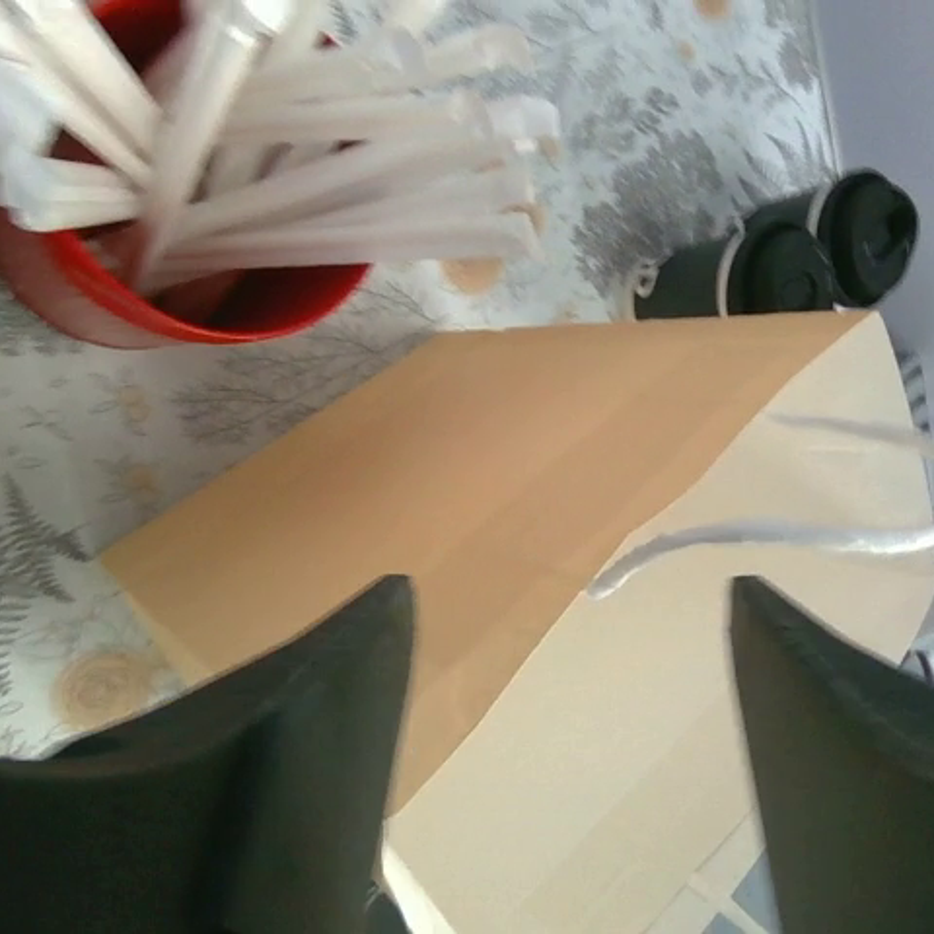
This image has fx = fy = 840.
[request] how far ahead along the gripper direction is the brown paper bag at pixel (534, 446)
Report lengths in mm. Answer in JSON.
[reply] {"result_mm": 114}
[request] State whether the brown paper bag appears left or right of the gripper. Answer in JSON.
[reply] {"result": "left"}
